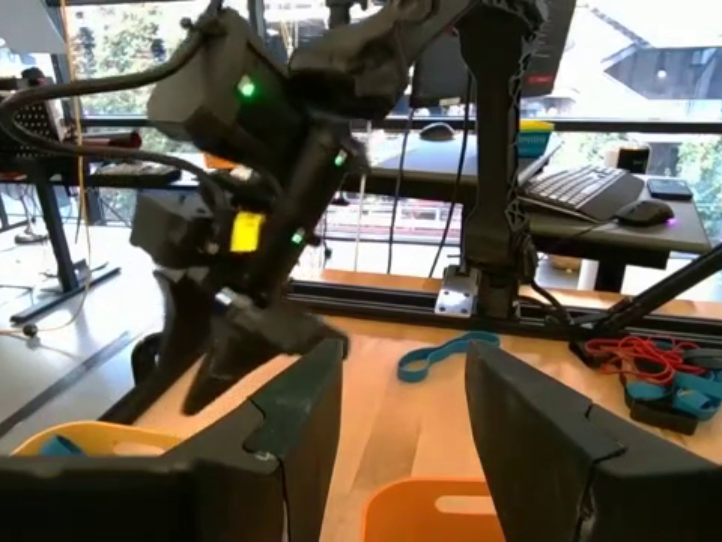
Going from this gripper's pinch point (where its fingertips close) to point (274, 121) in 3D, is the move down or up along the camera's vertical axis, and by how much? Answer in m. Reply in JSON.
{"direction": "up", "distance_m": 0.104}

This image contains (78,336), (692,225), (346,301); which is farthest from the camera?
(78,336)

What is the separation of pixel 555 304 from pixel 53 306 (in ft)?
9.117

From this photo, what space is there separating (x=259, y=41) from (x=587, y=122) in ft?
10.866

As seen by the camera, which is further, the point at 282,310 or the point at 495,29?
the point at 495,29

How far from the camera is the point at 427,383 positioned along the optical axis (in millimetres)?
556

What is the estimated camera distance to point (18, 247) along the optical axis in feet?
11.538

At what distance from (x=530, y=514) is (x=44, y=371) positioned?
251.2 centimetres

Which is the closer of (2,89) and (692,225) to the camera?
(692,225)

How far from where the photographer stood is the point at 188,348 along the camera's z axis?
335 mm

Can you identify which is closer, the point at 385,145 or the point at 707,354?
the point at 707,354

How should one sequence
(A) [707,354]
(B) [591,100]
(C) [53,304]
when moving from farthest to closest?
(B) [591,100] > (C) [53,304] > (A) [707,354]

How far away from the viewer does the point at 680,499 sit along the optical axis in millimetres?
44

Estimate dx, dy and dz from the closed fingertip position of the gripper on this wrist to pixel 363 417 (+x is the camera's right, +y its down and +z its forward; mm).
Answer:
(-9, 131, 392)

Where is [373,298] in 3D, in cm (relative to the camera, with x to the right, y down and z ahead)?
(1.9, 4.2, 73.7)

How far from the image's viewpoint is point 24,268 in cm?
318.9

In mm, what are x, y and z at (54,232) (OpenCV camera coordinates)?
(-1678, -210, 2660)

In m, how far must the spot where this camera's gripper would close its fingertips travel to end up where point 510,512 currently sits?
0.038

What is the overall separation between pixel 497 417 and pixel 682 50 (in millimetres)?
3665

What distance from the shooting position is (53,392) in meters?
1.960

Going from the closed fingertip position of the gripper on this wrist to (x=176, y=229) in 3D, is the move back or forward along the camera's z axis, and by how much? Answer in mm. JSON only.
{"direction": "forward", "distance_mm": 158}

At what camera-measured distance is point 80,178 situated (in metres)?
2.099

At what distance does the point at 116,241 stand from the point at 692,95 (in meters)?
3.997

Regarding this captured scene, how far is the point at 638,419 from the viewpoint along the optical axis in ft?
1.619

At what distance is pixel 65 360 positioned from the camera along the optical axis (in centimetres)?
219.0

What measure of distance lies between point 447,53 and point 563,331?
1.995 feet

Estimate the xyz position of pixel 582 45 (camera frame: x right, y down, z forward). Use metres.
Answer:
(1.363, -1.382, 2.977)
